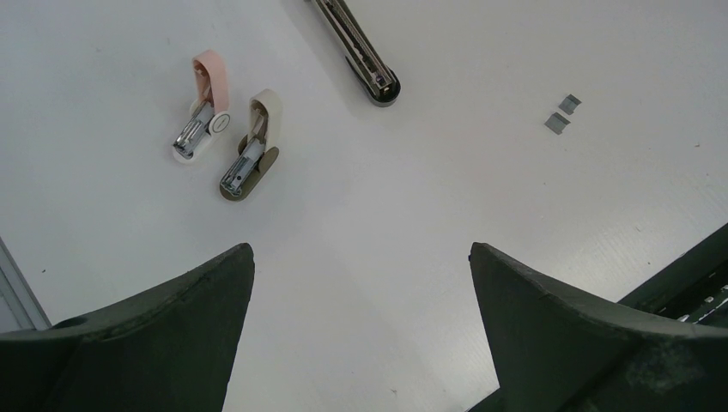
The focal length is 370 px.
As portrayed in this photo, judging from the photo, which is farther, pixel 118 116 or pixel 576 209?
pixel 118 116

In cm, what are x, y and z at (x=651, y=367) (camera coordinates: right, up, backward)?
(4.3, -2.4, -5.6)

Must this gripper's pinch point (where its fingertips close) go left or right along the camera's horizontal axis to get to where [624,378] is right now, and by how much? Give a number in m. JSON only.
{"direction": "right", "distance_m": 0.046}

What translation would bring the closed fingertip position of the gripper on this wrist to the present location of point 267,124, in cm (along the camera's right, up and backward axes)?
(-7.9, 8.7, -15.3)

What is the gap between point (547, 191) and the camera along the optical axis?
1.105ft

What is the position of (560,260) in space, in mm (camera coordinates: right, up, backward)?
(173, -46, -331)

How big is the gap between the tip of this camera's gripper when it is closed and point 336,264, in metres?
0.19

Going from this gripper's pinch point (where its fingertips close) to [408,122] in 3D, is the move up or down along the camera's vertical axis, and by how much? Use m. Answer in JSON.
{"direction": "up", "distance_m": 0.099}

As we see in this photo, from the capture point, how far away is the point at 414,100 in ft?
1.15

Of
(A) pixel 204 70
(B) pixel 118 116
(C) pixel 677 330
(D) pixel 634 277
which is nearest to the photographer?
(C) pixel 677 330

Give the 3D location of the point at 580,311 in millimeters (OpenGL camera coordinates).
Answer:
(46, -22, -80)

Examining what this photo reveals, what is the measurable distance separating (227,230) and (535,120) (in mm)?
304

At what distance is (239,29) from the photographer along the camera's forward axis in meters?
0.36

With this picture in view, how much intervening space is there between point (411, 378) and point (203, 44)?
37.3cm

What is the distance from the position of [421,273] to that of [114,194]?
0.30m

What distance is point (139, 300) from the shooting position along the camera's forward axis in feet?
0.29

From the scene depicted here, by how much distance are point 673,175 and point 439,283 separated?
235 mm

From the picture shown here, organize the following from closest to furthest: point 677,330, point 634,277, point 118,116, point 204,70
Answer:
point 677,330 < point 204,70 < point 634,277 < point 118,116

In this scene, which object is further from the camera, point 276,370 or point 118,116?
point 118,116

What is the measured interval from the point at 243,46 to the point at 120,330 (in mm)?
353

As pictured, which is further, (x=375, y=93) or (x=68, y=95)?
(x=68, y=95)

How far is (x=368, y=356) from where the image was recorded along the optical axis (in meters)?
0.33

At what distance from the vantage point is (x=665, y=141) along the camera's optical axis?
33.7 centimetres

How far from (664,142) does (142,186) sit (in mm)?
490

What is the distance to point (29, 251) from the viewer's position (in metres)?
0.35

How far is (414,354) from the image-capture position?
0.33 meters

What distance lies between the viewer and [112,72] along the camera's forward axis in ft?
1.20
